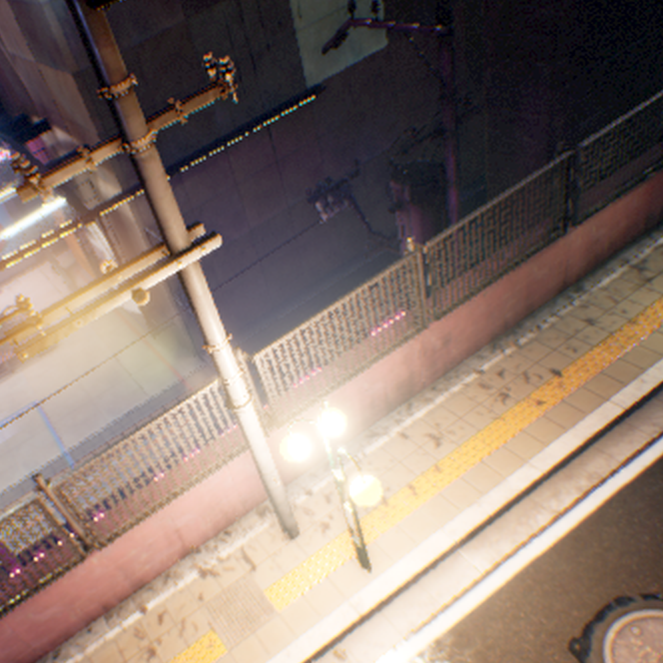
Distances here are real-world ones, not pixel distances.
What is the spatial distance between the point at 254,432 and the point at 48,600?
3080mm

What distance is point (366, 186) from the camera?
22208 mm

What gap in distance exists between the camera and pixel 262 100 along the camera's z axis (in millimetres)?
18438

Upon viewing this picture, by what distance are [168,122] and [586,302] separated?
7.20 m

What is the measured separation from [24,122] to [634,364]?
20843mm

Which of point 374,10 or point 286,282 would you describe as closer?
point 374,10

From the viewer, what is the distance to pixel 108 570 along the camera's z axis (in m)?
6.89

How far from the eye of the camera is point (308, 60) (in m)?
18.9

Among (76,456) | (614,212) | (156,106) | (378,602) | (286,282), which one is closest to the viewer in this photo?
(378,602)

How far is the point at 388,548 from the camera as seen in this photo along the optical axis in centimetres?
738

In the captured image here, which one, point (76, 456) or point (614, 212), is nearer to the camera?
point (614, 212)

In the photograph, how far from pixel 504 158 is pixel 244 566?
333 inches

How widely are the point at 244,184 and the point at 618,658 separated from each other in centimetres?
1569

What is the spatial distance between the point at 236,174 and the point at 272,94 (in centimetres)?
233

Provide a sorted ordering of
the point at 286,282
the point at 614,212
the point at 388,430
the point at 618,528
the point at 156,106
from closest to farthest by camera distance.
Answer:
the point at 618,528, the point at 388,430, the point at 614,212, the point at 156,106, the point at 286,282

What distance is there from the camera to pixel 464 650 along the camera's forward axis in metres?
6.59

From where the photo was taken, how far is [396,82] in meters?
21.2

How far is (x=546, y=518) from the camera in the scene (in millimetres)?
7636

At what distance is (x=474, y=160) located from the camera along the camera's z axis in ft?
82.0

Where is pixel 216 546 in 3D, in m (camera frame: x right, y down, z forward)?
(-1.46, 2.72, 7.70)

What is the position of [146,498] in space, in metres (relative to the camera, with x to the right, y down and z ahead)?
(-2.21, 1.99, 7.20)

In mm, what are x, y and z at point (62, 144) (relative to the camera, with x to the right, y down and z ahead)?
(-8507, -5830, 19562)

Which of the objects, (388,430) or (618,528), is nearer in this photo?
(618,528)
